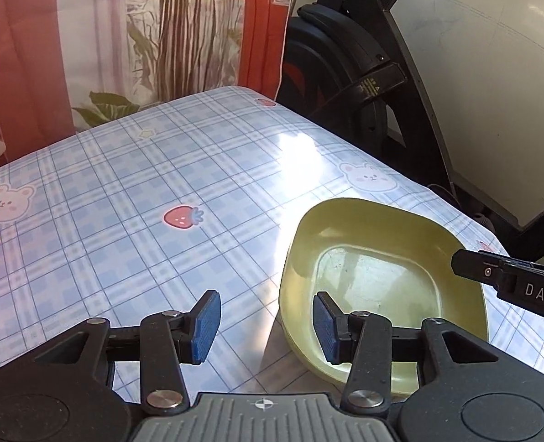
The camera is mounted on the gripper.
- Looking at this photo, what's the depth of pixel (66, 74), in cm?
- 37.0 centimetres
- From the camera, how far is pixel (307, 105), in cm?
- 72.0 centimetres
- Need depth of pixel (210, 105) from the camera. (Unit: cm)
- 39.4 centimetres
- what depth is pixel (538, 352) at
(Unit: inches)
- 8.4 inches
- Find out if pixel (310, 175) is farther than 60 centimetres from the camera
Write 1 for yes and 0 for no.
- 0
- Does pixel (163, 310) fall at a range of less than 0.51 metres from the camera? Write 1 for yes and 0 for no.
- 1
